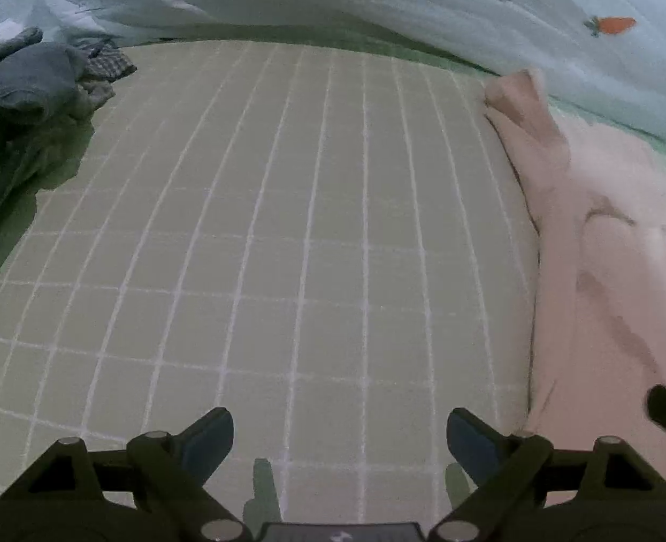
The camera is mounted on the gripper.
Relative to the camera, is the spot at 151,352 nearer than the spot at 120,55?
Yep

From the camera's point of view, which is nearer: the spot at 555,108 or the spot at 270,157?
The spot at 270,157

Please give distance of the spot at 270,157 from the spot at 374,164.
Roughly 8.3 cm

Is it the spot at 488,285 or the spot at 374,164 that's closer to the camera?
The spot at 488,285

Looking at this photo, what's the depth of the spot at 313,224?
Roughly 26.9 cm

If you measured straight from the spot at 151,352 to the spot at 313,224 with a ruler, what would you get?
Roughly 13.3 cm

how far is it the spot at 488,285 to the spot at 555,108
Roughly 35.9 cm

